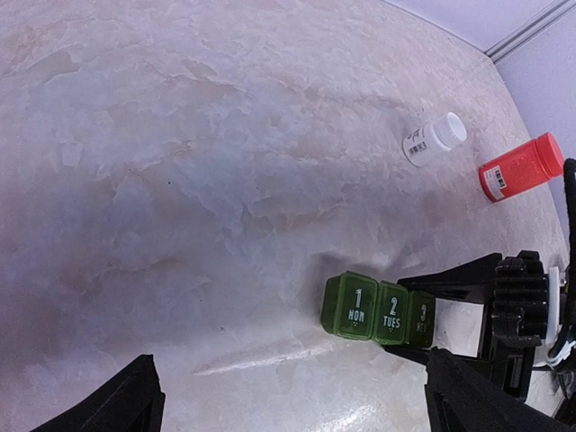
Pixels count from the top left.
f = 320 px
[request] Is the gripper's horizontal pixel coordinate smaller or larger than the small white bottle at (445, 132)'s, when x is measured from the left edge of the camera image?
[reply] smaller
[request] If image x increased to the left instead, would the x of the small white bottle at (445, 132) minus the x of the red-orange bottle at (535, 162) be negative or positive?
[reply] positive
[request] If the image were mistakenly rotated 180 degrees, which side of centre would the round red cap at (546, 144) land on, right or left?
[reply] left
